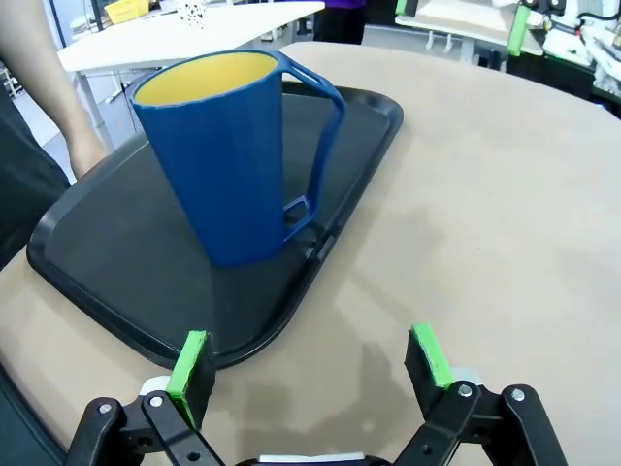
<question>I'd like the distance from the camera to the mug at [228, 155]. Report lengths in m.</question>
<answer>0.157 metres or so.</answer>
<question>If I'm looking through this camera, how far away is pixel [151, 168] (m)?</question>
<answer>It's about 0.312 metres away.</answer>
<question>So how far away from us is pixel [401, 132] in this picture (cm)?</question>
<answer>I'd estimate 33.3 centimetres.</answer>
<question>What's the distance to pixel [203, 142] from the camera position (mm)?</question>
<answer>It's roughly 148 millimetres from the lens.</answer>
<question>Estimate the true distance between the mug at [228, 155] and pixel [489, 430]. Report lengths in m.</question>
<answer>Around 0.151 metres.</answer>
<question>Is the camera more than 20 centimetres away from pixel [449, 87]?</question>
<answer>yep</answer>
